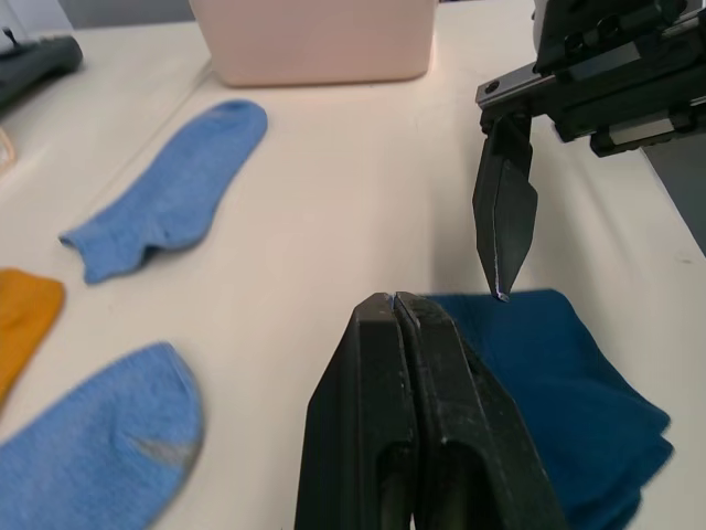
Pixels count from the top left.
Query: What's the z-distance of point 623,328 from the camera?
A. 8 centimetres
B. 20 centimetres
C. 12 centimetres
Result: B. 20 centimetres
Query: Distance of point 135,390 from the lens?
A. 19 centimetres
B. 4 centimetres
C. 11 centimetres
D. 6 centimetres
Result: A. 19 centimetres
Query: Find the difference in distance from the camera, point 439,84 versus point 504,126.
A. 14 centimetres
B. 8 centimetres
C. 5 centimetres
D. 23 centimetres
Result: D. 23 centimetres
